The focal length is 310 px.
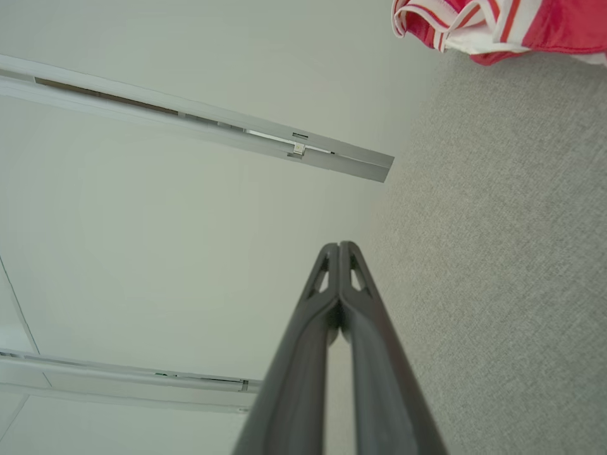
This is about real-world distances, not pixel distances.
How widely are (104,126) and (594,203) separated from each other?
0.85m

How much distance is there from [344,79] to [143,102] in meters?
0.43

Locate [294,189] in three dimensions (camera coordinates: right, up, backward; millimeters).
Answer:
(-22, 96, -799)

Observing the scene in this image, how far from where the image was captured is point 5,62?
0.64 m

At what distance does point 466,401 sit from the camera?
0.634 ft

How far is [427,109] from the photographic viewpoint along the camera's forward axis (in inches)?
13.77

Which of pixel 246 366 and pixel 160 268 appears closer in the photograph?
pixel 160 268

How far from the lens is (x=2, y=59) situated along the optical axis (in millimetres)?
638

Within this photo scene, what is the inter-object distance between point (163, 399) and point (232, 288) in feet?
2.43

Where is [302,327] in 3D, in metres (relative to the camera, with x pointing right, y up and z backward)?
(0.000, -0.023, -0.072)

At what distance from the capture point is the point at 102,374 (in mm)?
1284

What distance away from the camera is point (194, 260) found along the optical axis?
941mm

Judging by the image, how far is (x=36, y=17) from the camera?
1.953ft

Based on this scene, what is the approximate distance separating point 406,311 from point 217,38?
1.988ft

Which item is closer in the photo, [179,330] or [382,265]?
[382,265]

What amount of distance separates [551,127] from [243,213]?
29.12 inches

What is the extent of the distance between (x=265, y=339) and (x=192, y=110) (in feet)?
2.65

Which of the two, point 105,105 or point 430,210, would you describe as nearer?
point 430,210

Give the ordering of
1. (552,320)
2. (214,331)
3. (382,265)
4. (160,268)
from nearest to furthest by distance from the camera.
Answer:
(552,320) < (382,265) < (160,268) < (214,331)

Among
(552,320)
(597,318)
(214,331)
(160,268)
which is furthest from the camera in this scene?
(214,331)

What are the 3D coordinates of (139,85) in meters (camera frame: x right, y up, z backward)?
(-0.337, 0.293, -0.663)

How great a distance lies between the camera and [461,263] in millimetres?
221

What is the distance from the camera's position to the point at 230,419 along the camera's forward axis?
1.35 metres
